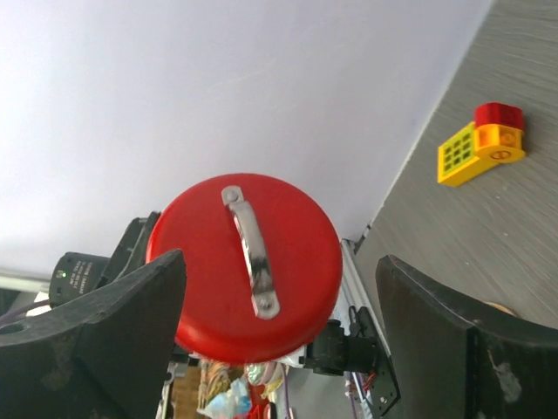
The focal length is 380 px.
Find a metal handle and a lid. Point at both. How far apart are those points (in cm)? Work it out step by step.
Metal handle: at (265, 301), depth ≈ 17.9 cm
Lid: at (241, 326), depth ≈ 17.6 cm
Gap across the image ≈ 1.6 cm
Depth gap = 17.9 - 17.6 = 0.3 cm
Distance = sqrt(gap across the image^2 + depth gap^2) = sqrt(1.6^2 + 0.3^2) = 1.6 cm
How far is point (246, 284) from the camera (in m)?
0.185
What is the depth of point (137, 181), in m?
0.794
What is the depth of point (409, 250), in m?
0.682
